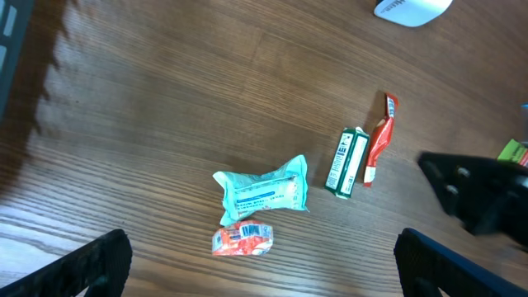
A grasp on the orange packet near (244, 239) requires a jaw opening of about 0.040 metres.
The range from the camera to the orange packet near (244, 239) is 0.330 metres.
The length of the orange packet near (244, 239) is about 0.074 metres.
The scene depth at the teal packet near (274, 190) is 0.336 metres.
